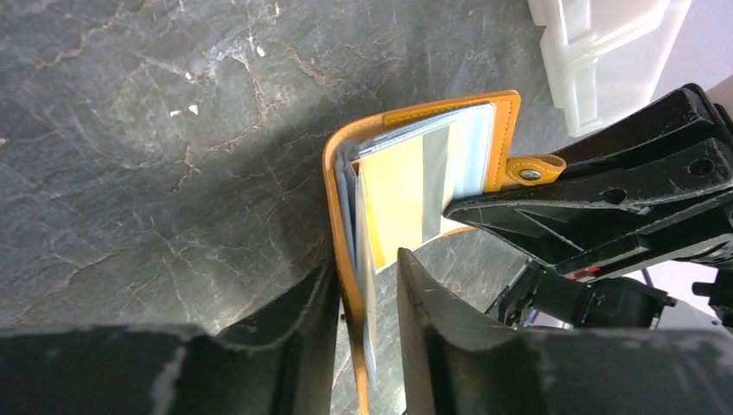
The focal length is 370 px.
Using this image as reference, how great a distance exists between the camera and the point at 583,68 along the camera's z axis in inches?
11.26

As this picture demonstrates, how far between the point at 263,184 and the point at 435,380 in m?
0.110

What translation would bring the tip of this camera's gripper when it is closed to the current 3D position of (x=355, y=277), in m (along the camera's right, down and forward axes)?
(-0.004, 0.004, -0.028)

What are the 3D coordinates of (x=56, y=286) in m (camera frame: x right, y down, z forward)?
(-0.089, 0.022, 0.104)

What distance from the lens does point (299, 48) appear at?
5.56 inches

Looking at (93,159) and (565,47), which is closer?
(93,159)

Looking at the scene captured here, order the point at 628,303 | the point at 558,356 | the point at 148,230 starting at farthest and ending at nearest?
the point at 628,303 → the point at 148,230 → the point at 558,356

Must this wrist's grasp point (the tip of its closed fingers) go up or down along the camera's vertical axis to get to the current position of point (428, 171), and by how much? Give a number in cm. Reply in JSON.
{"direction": "up", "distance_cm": 3.6}

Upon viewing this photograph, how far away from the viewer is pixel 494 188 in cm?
20.0

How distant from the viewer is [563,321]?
0.475 metres

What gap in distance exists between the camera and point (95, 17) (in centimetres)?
9.4

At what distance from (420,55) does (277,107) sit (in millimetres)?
93

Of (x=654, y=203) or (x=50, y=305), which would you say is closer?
(x=50, y=305)

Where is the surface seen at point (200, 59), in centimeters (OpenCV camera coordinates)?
(-5.4, -4.7, 11.6)

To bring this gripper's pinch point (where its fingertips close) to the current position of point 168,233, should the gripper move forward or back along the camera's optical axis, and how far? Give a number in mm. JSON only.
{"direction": "back", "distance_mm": 25}

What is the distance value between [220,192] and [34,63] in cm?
6.0

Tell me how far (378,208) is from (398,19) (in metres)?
0.091

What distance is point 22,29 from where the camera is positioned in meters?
0.085

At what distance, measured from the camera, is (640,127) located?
0.179m

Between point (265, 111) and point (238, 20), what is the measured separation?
1.22 inches

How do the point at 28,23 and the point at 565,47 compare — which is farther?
the point at 565,47

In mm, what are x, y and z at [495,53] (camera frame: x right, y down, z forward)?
(86, -108, 259)

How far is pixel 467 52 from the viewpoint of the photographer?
0.755 feet

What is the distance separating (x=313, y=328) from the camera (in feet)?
0.253

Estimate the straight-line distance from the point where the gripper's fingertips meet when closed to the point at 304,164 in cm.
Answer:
4.7

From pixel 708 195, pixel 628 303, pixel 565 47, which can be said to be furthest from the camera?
pixel 628 303

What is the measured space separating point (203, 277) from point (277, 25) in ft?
0.313
